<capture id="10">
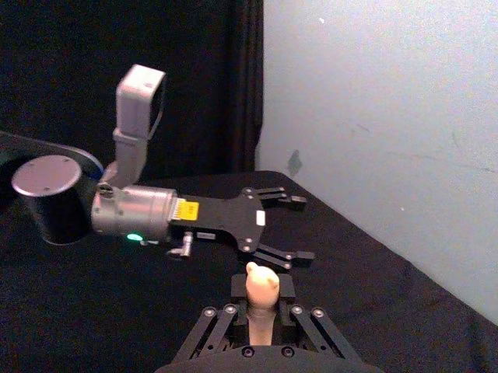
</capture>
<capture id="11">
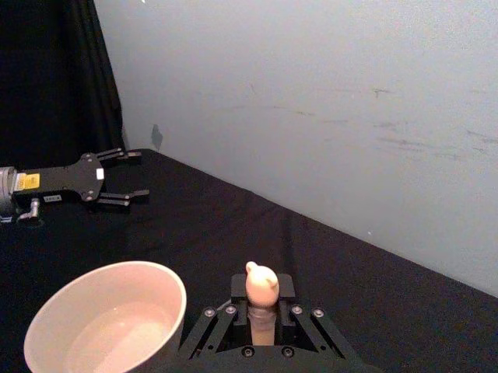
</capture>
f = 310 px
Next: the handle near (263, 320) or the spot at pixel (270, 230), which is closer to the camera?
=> the handle near (263, 320)
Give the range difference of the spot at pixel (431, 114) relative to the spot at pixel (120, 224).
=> -19.2 cm
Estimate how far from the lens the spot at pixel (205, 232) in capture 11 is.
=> 50.1 cm
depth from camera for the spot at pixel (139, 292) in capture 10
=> 40.5 cm
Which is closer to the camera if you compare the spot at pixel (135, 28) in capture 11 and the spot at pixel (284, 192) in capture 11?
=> the spot at pixel (284, 192) in capture 11
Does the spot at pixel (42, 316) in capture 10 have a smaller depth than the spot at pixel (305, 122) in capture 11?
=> yes
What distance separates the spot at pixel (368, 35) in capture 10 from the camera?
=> 51.6 cm
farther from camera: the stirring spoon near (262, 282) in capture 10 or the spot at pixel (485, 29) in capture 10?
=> the spot at pixel (485, 29) in capture 10
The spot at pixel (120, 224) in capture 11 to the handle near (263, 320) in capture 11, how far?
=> 45.2 cm
